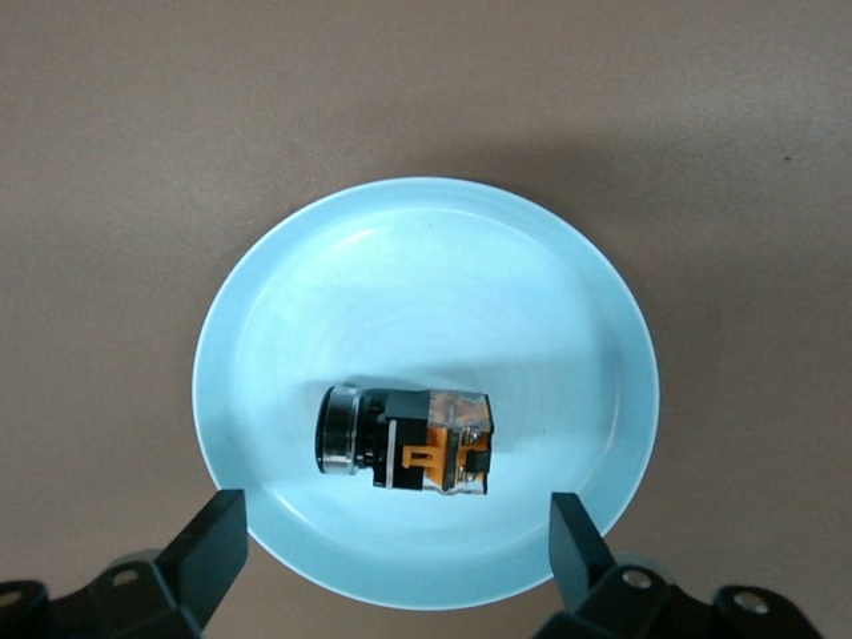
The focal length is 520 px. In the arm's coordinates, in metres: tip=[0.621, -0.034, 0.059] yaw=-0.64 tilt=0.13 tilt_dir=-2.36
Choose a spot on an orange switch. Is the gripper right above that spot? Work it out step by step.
Orange switch: pixel (406, 442)
Where the gripper would land: (404, 474)
Offset right in the image ≈ 0.001 m
Offset up in the image ≈ 0.013 m
Image right, in the arm's axes = (cos(yaw), sin(yaw)) = (cos(-0.64), sin(-0.64)) = (0.802, -0.597)
Image up, in the arm's axes = (-sin(yaw), cos(yaw)) = (0.597, 0.802)
Move = offset right * image right + offset up * image up = 0.001 * (0.802, -0.597) + 0.013 * (0.597, 0.802) = (0.009, 0.010) m
Target = tip + move = (0.621, -0.034) + (0.009, 0.010) = (0.630, -0.024) m
Length of the move = sqrt(0.009^2 + 0.010^2) = 0.013 m
Lined up (within 0.02 m)? 0.013 < 0.02, so yes
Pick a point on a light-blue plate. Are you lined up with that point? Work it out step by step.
Light-blue plate: pixel (426, 294)
Where the gripper would land: (404, 474)
Offset right in the image ≈ 0.009 m
Offset up in the image ≈ 0.063 m
Image right, in the arm's axes = (cos(yaw), sin(yaw)) = (cos(-0.64), sin(-0.64)) = (0.802, -0.597)
Image up, in the arm's axes = (-sin(yaw), cos(yaw)) = (0.597, 0.802)
Move = offset right * image right + offset up * image up = 0.009 * (0.802, -0.597) + 0.063 * (0.597, 0.802) = (0.045, 0.045) m
Target = tip + move = (0.621, -0.034) + (0.045, 0.045) = (0.666, 0.011) m
Length of the move = sqrt(0.045^2 + 0.045^2) = 0.064 m
Lined up (within 0.02 m)? 0.064 >= 0.02, so no
